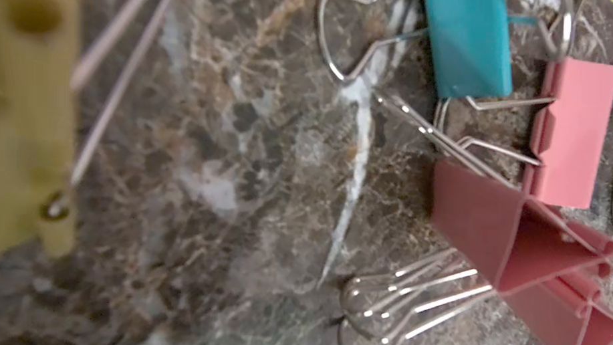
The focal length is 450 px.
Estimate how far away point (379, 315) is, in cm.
13.7
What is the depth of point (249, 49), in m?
0.09
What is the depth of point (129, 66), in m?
0.08
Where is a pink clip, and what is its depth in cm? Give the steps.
Location: (571, 124)
Endpoints: (534, 124), (604, 140)
Span in the image = √((604 - 534)² + (140 - 124)²) = 72 px
True span ≈ 2.8 cm
Distance = focal length · true span / span in the image = 450 · 2.8 / 72 = 17.5 cm
